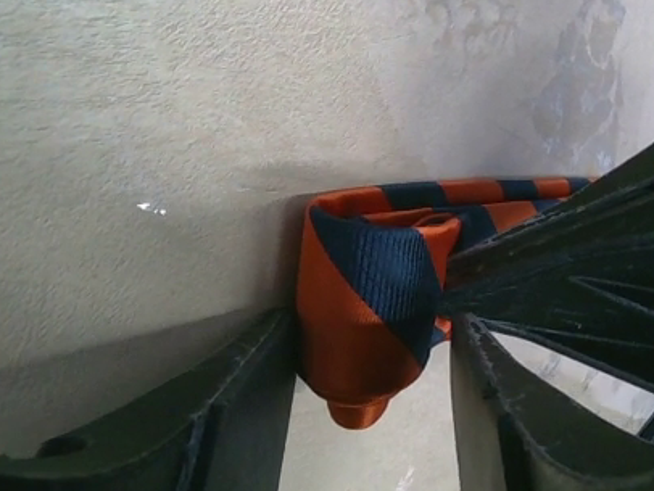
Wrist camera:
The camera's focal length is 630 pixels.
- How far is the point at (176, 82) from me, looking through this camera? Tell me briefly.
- Approximately 119 mm.
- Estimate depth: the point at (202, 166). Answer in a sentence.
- It's 127 mm away.
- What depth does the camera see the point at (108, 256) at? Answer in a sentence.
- The point at (108, 256) sits about 119 mm away.
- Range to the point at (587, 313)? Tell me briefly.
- 163 mm, roughly.
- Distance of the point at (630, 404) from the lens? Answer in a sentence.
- That's 455 mm.
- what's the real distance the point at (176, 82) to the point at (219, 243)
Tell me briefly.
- 35 mm or so.
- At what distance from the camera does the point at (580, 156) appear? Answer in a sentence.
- That's 267 mm.
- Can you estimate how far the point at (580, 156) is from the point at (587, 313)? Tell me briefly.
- About 127 mm, straight-line.
